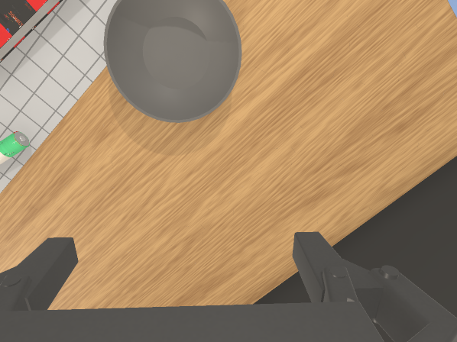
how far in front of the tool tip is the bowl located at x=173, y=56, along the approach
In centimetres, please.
~26.9 centimetres

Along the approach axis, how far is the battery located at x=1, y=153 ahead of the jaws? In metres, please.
~0.250 metres

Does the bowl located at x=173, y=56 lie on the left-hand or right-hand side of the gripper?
left

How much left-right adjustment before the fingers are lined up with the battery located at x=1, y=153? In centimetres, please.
left: 23.4 centimetres

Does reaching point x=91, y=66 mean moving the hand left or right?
left

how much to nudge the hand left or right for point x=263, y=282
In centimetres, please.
right: 9.1 centimetres

